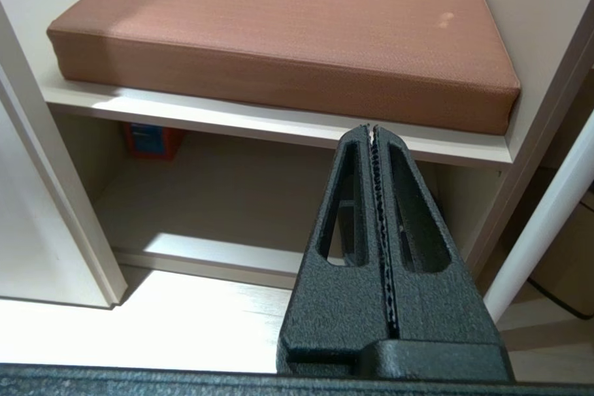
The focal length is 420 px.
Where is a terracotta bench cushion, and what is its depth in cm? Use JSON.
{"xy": [302, 17], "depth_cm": 66.8}
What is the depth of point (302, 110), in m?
0.64
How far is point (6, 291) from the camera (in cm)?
80.2
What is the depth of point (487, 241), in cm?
70.6
